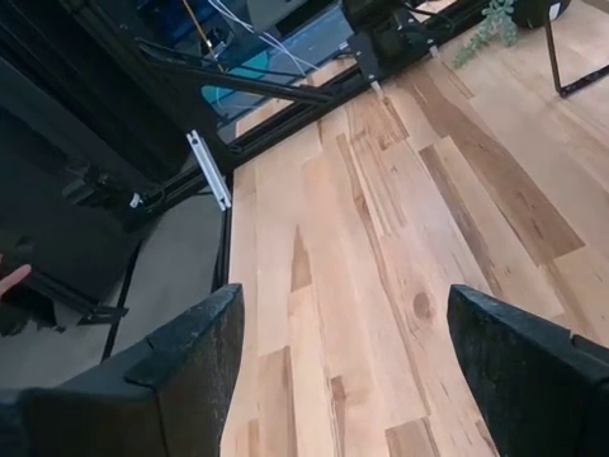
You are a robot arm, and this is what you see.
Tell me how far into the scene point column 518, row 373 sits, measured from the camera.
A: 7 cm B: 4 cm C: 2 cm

A: 7 cm

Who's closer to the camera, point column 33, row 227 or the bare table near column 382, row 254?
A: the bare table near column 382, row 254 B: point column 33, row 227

A: the bare table near column 382, row 254

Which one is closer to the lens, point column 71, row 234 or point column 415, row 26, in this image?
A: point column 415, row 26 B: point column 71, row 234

A: point column 415, row 26

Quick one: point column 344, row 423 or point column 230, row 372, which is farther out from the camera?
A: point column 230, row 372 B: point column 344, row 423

B: point column 344, row 423

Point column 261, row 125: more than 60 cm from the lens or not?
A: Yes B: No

A: Yes

